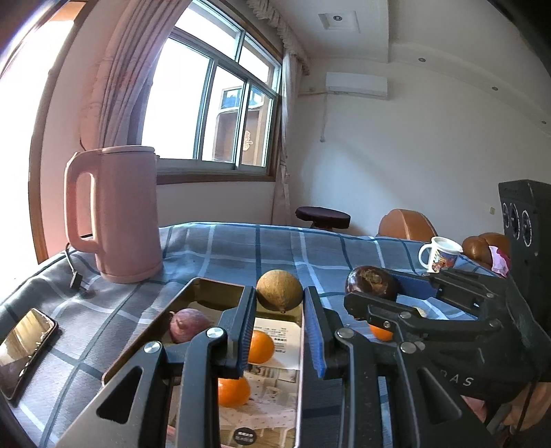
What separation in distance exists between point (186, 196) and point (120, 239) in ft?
3.71

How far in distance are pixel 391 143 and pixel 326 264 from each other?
240.4 centimetres

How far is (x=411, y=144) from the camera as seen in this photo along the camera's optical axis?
2.00m

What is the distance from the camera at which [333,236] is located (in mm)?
507

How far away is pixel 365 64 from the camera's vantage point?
1910mm

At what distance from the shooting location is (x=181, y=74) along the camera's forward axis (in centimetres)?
100.0

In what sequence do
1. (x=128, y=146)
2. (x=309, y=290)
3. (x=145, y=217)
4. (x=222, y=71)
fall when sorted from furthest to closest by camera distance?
(x=222, y=71) > (x=145, y=217) > (x=128, y=146) > (x=309, y=290)

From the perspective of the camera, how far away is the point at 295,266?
16.85 inches

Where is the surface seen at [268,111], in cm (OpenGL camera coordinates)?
(-10.5, 146.9, -216.0)

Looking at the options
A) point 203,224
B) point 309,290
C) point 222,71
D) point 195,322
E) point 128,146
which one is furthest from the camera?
point 222,71

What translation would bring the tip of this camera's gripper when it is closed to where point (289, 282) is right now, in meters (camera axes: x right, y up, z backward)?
(0.007, 0.010, 0.014)

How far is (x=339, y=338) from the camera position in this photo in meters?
0.07

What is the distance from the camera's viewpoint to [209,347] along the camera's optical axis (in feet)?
0.22

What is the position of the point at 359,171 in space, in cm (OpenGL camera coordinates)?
(99.8, 81.2, -237.2)

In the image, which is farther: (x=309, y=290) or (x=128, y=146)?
(x=128, y=146)

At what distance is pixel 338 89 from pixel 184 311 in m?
2.81

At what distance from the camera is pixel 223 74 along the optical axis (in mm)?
1348

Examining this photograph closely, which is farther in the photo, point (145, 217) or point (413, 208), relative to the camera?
point (413, 208)

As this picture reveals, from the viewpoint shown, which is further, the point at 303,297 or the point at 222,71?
the point at 222,71

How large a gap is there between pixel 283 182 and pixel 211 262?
222.9 centimetres

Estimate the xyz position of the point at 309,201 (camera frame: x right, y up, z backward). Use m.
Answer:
(0.417, 0.470, -2.719)

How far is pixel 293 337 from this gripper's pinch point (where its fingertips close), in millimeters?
141

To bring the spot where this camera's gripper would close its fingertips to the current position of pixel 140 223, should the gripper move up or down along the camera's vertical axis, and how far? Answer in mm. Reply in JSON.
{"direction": "up", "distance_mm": 57}

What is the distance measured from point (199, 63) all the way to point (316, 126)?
1.74 metres

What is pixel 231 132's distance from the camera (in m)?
1.74

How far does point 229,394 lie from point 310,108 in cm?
294.4

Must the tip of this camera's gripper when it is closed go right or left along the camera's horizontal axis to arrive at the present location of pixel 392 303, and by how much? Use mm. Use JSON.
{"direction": "right", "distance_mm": 72}
